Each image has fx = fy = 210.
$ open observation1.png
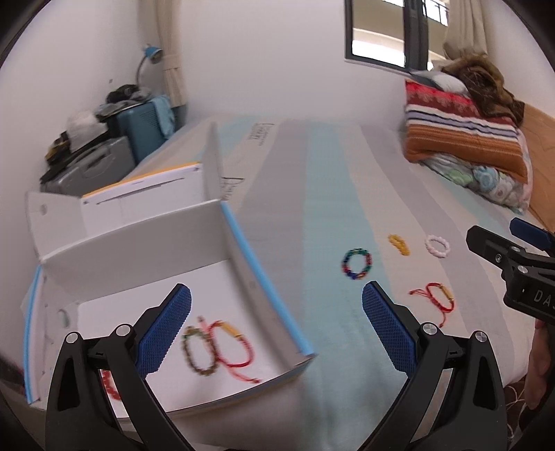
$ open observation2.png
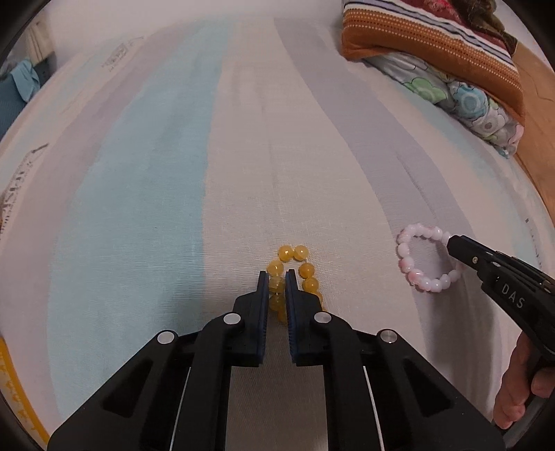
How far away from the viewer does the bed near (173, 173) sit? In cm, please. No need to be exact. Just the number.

15

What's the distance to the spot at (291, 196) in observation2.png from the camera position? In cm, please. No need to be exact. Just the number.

15

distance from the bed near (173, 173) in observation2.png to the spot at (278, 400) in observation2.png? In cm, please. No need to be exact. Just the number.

17

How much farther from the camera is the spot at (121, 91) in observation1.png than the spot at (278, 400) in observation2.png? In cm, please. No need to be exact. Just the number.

59

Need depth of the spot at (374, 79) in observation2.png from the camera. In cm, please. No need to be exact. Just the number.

39

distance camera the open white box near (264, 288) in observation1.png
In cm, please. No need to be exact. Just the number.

19

